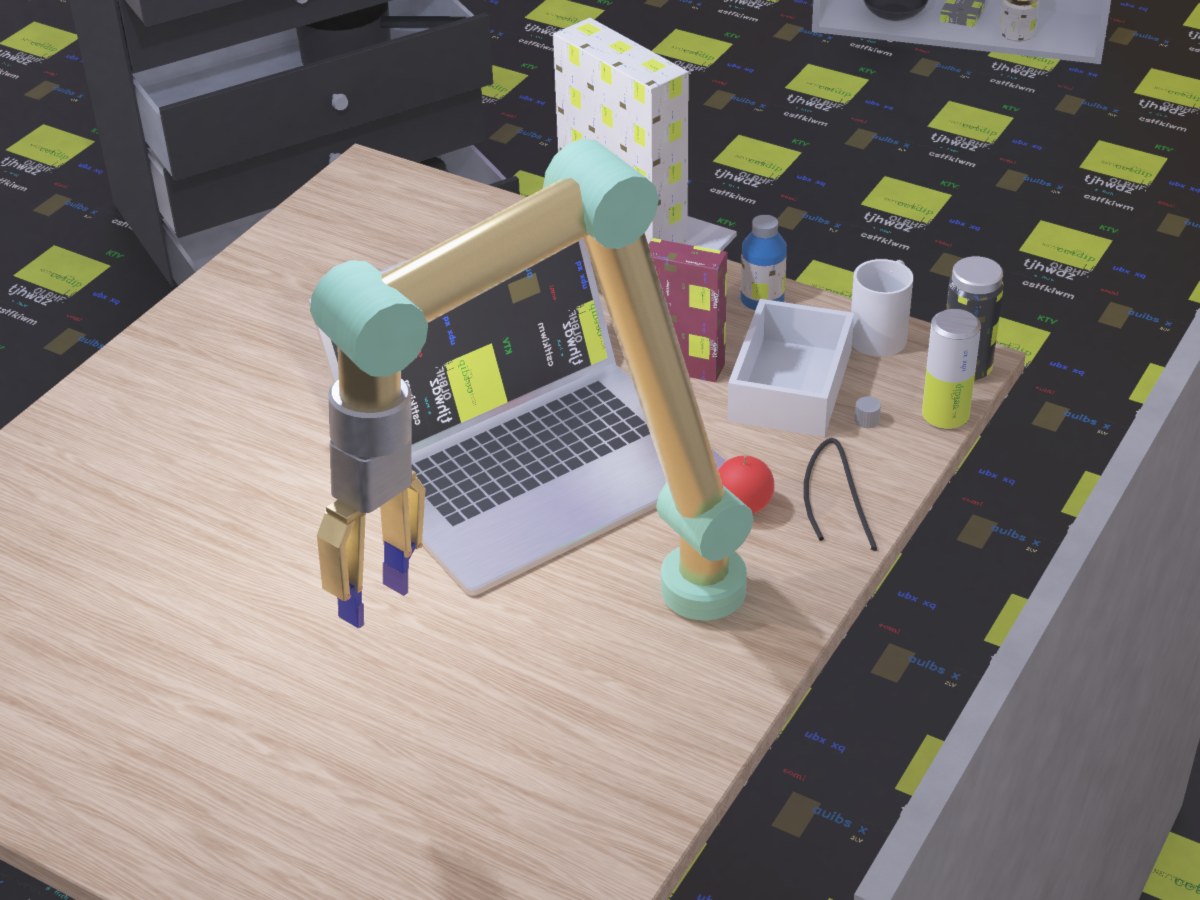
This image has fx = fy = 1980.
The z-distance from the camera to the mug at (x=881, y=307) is 2.27m.
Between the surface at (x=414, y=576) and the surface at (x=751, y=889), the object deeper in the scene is the surface at (x=751, y=889).
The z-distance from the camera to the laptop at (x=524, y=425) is 2.22m.
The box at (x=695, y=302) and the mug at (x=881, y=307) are 0.22m apart.
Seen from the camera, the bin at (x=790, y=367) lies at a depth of 2.30m.
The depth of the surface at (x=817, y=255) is 3.61m.
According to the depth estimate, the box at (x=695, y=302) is 2.22m from the camera.
